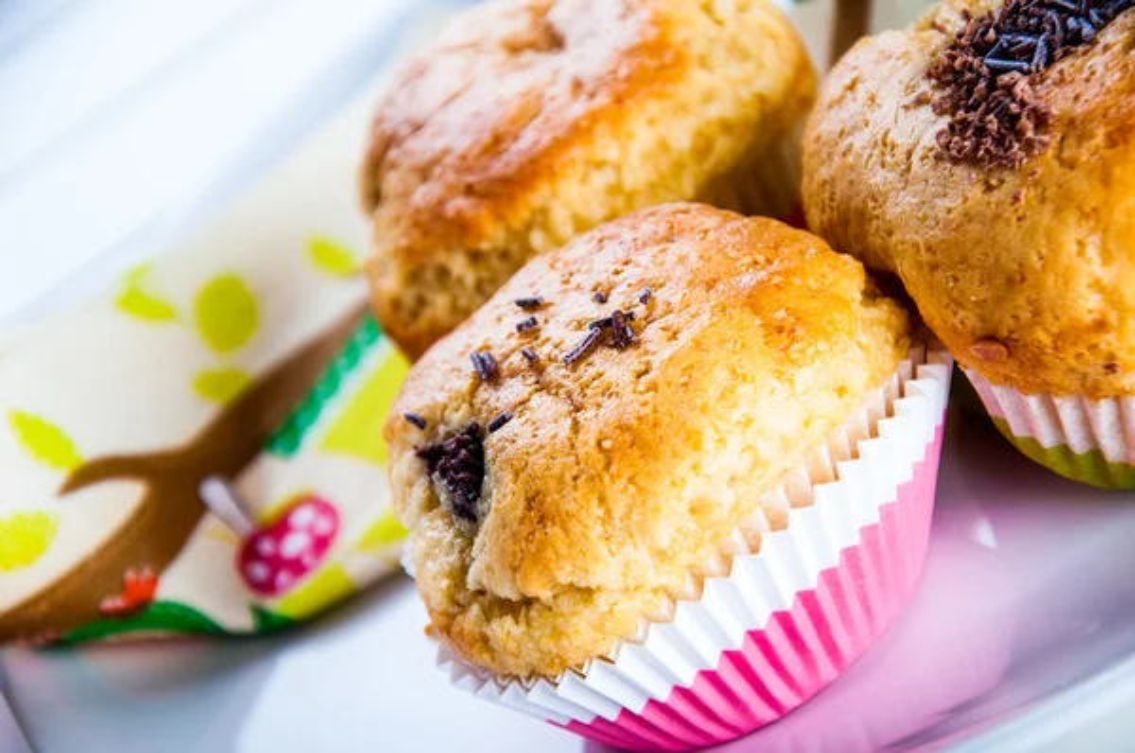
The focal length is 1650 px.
the spot at (995, 131) camera range: 18.3 cm.
camera range to the chocolate chip located at (458, 470): 19.6 cm.
the fluted paper liner located at (770, 589) distance from lens: 19.3 cm.
